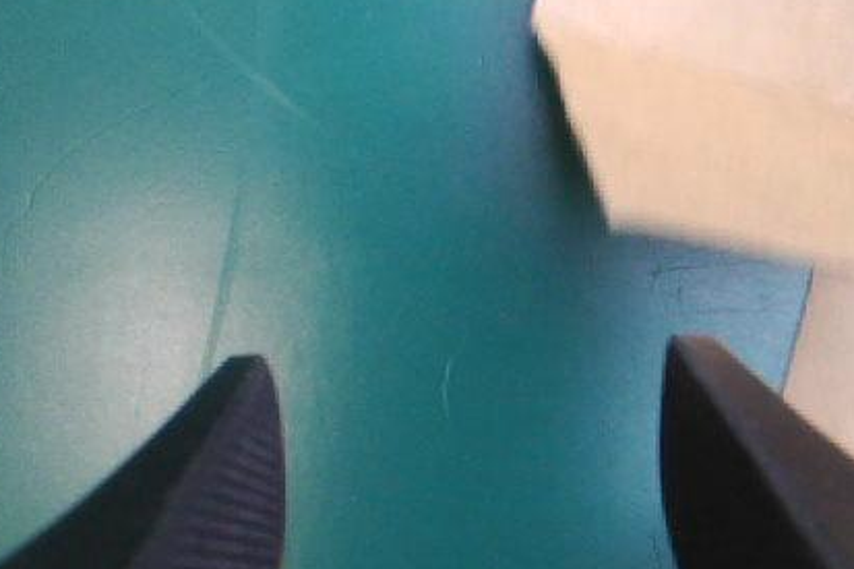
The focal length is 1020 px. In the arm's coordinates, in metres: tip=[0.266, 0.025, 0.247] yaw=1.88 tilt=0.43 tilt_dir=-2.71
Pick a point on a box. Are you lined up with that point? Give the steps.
Box: pixel (755, 143)
Going straight down, the gripper lands at: (497, 303)
Offset right in the image ≈ 0.073 m
Offset up in the image ≈ 0.043 m
Image right, in the arm's axes = (cos(yaw), sin(yaw)) = (cos(1.88), sin(1.88)) = (-0.304, 0.953)
Image up, in the arm's axes = (-sin(yaw), cos(yaw)) = (-0.953, -0.304)
Move = offset right × image right + offset up × image up = 0.073 × (-0.304, 0.953) + 0.043 × (-0.953, -0.304) = (-0.063, 0.056) m
New position = tip + move = (0.266, 0.025) + (-0.063, 0.056) = (0.203, 0.081) m
Length of the move = √((-0.063)² + 0.056²) = 0.084 m
Lined up (within 0.02 m)? 0.084 ≥ 0.02, so no
